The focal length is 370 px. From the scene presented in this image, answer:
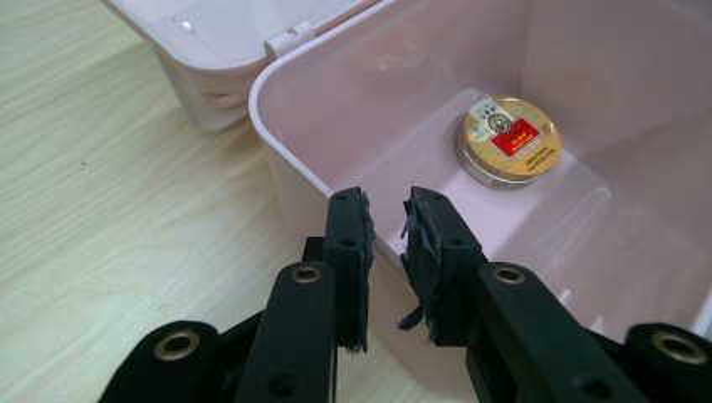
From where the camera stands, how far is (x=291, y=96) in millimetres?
154

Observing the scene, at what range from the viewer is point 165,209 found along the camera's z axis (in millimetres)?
244

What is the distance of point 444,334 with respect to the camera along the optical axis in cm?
8.0

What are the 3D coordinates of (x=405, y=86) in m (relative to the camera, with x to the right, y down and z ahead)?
(0.031, -0.073, 0.231)

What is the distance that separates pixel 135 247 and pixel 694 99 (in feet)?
1.128

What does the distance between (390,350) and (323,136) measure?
128 millimetres

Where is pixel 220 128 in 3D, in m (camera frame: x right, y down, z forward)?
(-0.097, -0.053, 0.263)

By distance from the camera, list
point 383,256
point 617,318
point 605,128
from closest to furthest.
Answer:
1. point 383,256
2. point 617,318
3. point 605,128

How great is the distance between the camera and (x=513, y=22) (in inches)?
9.65

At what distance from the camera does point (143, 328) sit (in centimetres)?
21.0

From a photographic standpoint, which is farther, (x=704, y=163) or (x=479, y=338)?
(x=704, y=163)

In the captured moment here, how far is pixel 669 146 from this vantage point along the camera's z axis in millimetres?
228

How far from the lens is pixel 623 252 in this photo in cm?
24.9

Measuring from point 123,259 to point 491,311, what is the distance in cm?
23.5

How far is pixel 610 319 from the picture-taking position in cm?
22.7

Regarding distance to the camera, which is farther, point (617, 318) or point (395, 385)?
point (617, 318)

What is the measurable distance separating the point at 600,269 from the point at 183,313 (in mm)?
268
